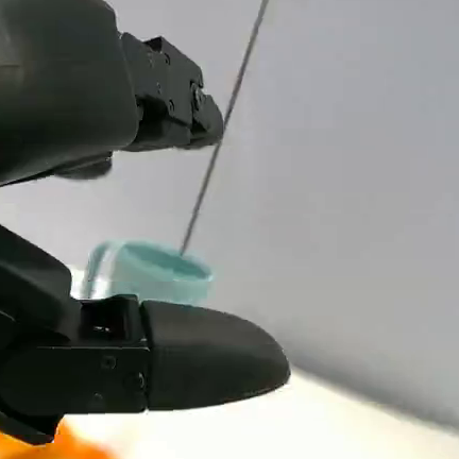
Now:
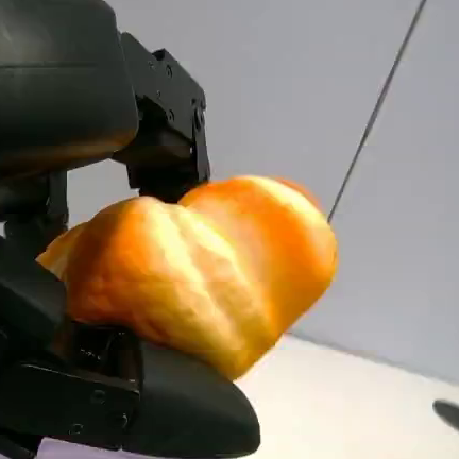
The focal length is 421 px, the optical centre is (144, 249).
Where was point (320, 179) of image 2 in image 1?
out of view
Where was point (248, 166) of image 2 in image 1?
out of view
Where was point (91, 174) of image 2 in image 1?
[319, 263]
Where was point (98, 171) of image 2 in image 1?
[327, 261]
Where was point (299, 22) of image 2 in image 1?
out of view
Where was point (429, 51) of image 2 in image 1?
out of view
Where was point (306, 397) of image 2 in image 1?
out of view
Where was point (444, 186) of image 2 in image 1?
out of view
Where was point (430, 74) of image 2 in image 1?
out of view
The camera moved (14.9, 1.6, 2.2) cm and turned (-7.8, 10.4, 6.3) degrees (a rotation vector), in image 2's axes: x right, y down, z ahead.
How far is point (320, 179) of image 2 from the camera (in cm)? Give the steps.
Match in image 1: out of view, so can't triangulate
Estimated depth ≈ 38.5 cm
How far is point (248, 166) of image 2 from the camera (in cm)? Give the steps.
Match in image 1: out of view, so can't triangulate
Estimated depth ≈ 39.4 cm
